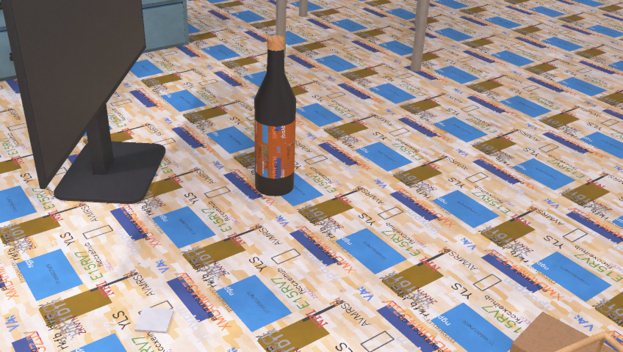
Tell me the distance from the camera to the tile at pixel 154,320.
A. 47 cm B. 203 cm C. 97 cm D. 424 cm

C. 97 cm

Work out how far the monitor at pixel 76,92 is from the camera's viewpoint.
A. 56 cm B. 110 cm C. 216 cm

B. 110 cm

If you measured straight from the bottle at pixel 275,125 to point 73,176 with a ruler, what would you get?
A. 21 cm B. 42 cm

B. 42 cm

